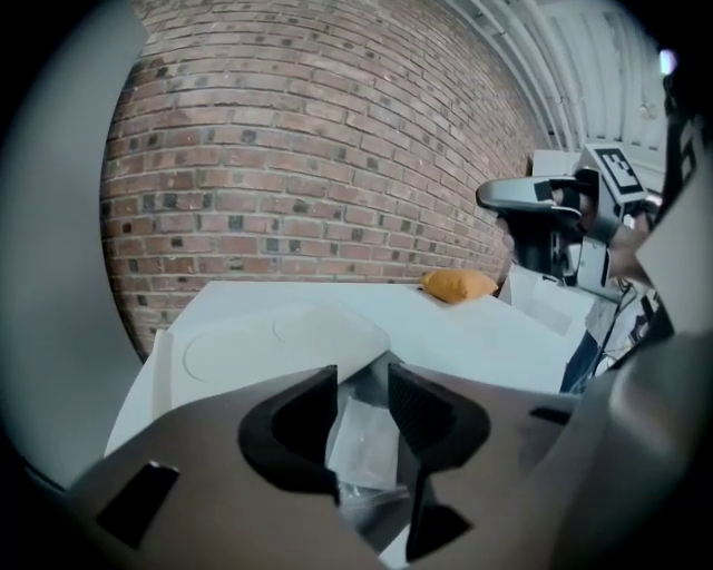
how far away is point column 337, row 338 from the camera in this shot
around 20.5 centimetres
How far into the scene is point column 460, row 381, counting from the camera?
around 6.1 centimetres
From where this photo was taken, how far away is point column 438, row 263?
around 76.0 centimetres
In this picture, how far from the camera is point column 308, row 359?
around 16.9 centimetres
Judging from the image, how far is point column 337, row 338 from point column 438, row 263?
around 71.1 centimetres
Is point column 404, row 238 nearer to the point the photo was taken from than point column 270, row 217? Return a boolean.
false
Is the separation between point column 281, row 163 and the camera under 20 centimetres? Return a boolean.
false
